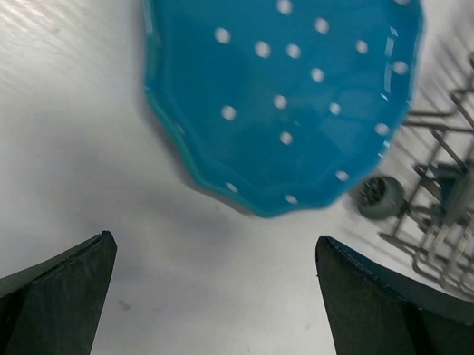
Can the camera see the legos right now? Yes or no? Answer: No.
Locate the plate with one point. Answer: 284,89
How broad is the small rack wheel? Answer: 3.5 cm.
